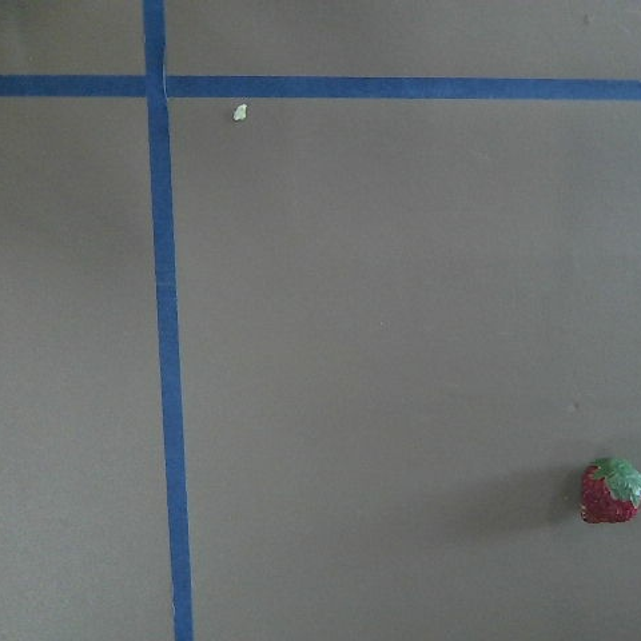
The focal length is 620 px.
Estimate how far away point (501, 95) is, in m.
0.299
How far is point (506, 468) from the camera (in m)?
0.325
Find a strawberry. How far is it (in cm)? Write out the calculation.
Position in the image: (616, 490)
Endpoints: (615, 458), (615, 521)
Apparent span = 521 - 458 = 63 px
Real span ≈ 3.0 cm
Distance = focal length · real span / apparent span = 620 · 3.0 / 63 = 29.5 cm
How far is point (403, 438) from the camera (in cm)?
31.9
